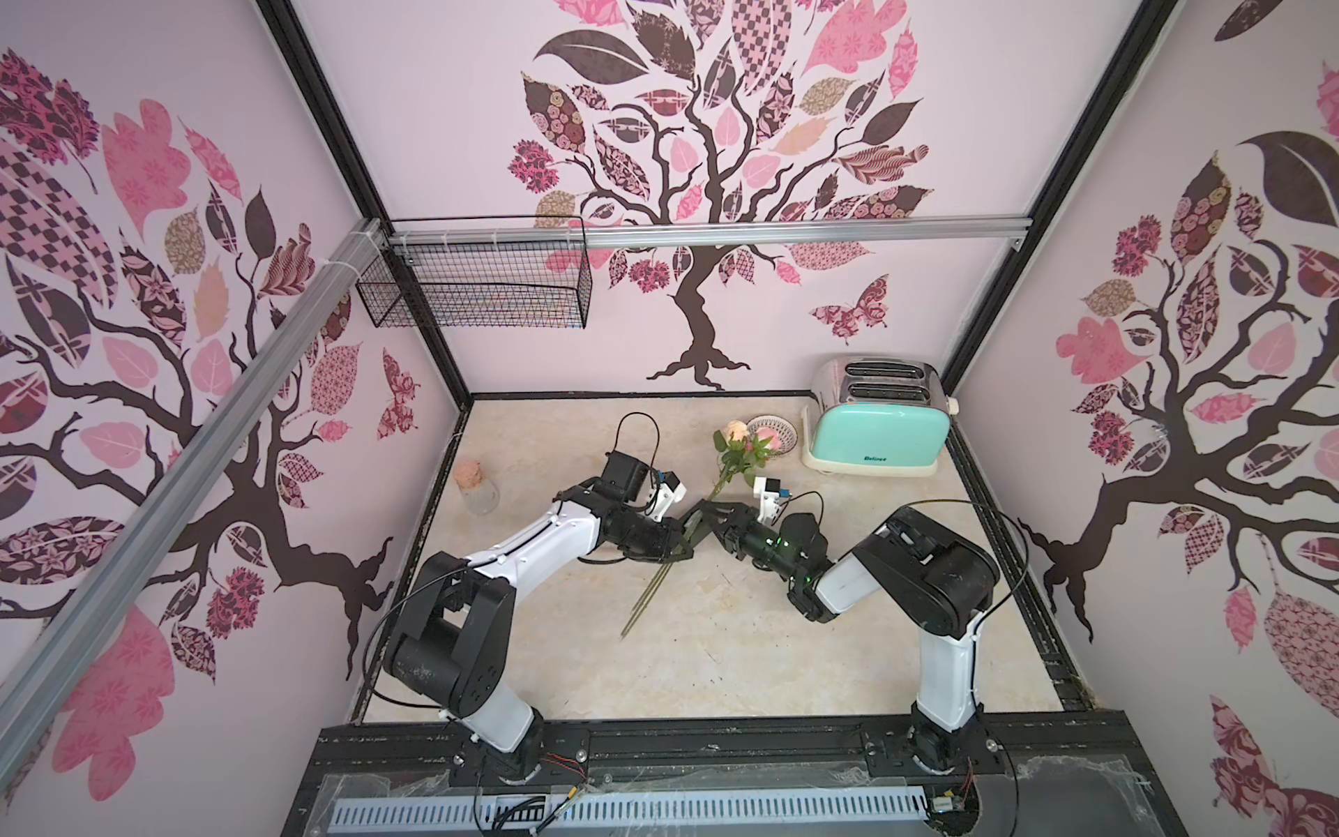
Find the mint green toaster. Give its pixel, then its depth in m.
(866, 425), 1.006 m
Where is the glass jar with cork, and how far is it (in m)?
(480, 496), 0.988 m
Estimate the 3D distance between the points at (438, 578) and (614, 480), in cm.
30.0
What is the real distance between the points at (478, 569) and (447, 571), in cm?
2.8
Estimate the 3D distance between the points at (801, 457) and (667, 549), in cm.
45.2
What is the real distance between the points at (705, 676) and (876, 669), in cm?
28.5
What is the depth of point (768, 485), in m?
0.884
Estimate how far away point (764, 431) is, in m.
1.041
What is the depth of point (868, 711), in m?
0.795
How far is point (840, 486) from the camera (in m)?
1.069
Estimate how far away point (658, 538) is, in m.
0.779
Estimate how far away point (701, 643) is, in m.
0.861
